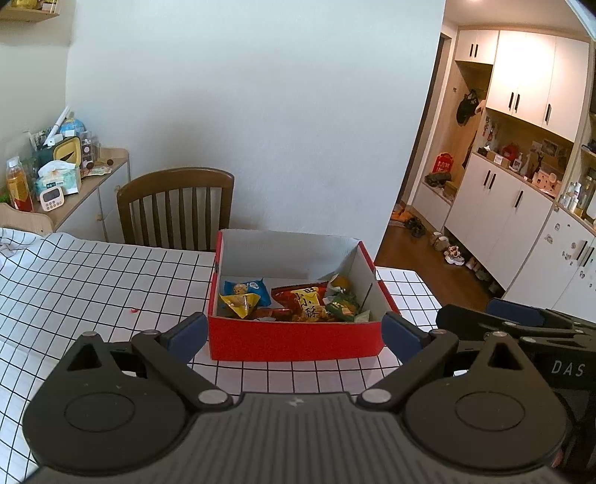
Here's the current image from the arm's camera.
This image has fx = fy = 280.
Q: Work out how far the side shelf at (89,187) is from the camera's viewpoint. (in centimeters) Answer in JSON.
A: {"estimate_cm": 73.5}
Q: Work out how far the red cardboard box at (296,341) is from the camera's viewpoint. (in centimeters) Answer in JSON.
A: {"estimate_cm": 37.8}
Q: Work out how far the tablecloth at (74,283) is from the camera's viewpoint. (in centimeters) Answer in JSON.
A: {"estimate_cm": 44.2}
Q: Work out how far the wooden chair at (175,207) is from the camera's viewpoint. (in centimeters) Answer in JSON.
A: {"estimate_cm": 100.9}
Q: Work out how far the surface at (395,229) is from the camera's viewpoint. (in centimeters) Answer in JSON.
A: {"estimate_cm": 267.1}
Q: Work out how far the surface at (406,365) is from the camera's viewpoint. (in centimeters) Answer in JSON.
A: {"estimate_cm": 7.1}
